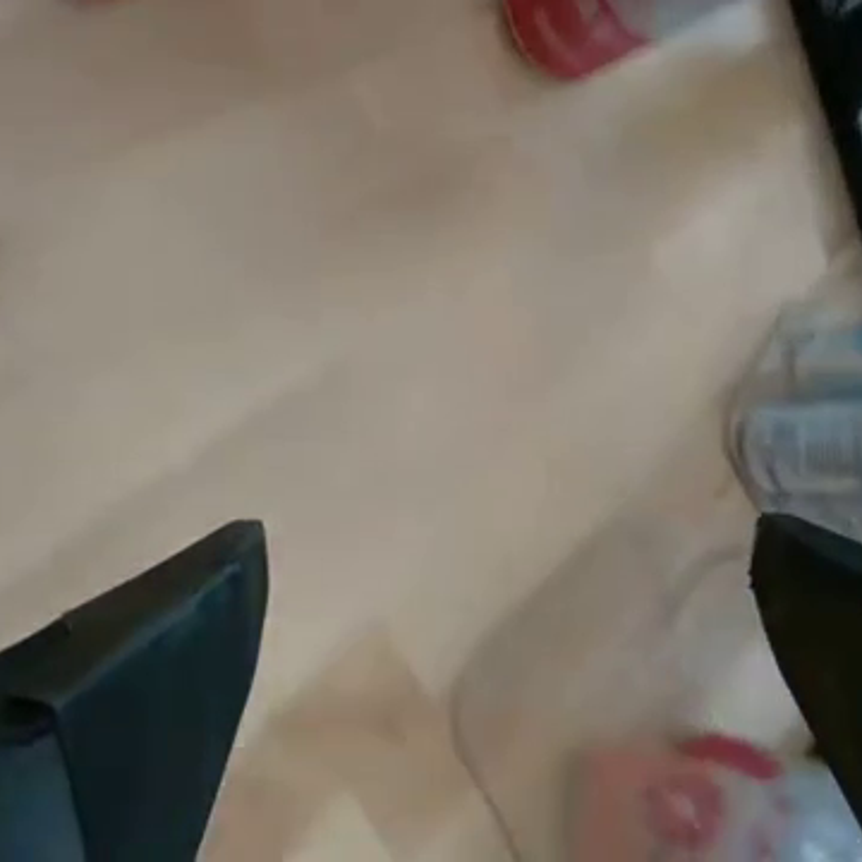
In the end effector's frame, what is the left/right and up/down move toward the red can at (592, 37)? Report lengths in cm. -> Shift 6.2 centimeters right and 9.9 centimeters up.
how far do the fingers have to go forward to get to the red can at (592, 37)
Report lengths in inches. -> That'd be 11.5 inches.
